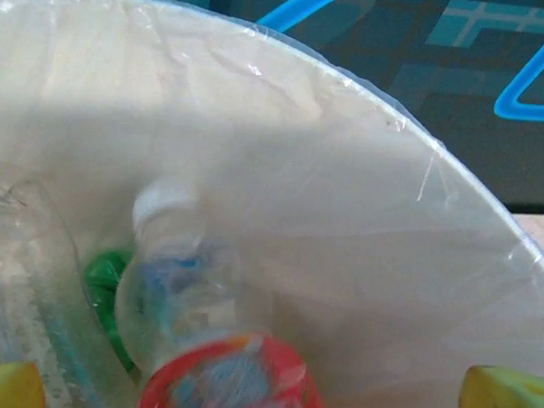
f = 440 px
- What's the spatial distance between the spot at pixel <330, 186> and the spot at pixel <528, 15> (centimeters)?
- ~24.1 centimeters
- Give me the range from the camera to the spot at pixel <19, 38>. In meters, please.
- 0.132 meters from the camera.
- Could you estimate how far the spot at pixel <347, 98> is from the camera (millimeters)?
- Looks like 132 millimeters.
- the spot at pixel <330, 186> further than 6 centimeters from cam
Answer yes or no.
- yes
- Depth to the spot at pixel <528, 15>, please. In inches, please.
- Depth: 11.8 inches.
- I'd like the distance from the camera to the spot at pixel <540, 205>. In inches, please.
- Its depth is about 20.7 inches.
